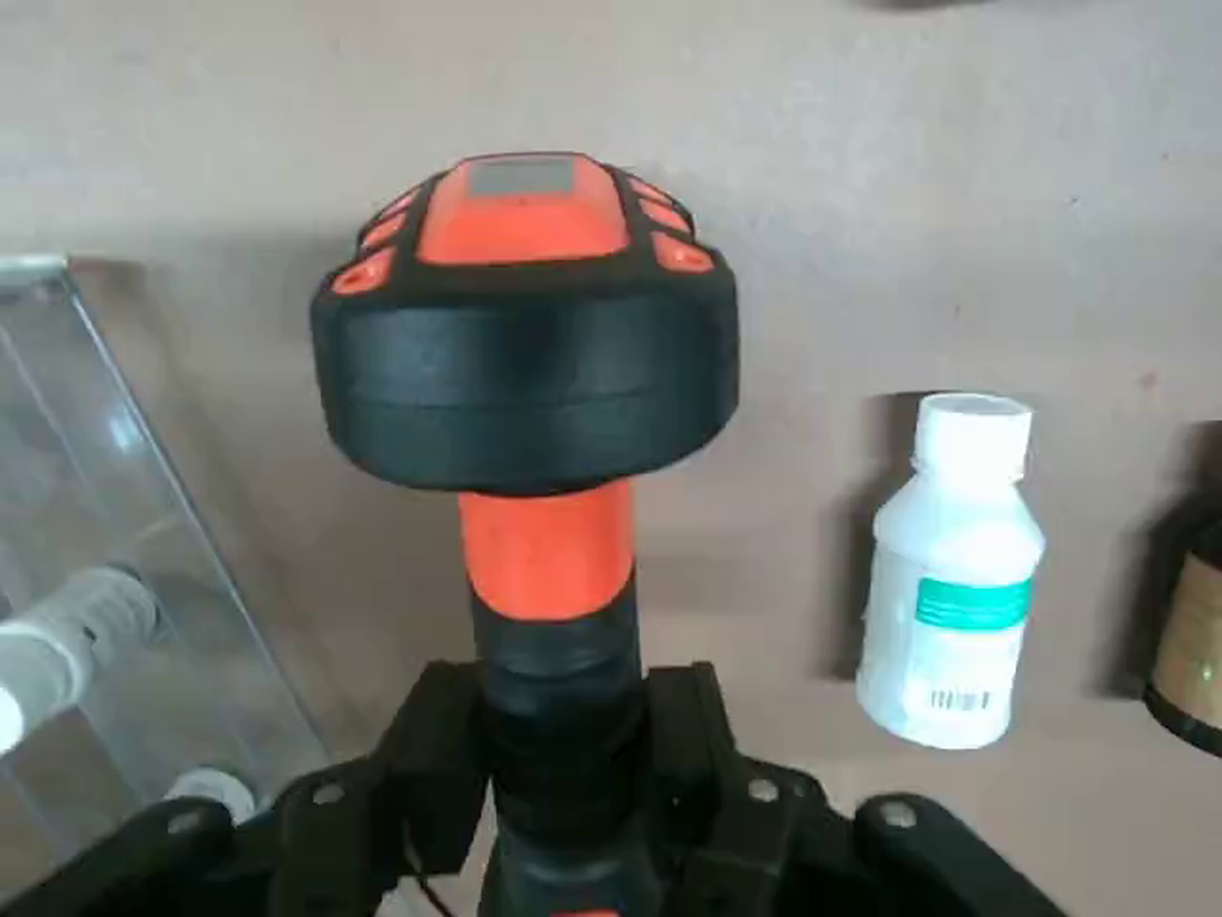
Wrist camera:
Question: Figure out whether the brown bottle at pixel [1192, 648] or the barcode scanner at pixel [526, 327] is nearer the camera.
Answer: barcode scanner

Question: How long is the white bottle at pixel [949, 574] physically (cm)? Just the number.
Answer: 10.4

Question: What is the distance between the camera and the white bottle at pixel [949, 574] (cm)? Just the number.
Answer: 20.1

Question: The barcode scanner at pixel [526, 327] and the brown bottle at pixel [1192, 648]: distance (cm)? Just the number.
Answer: 24.9

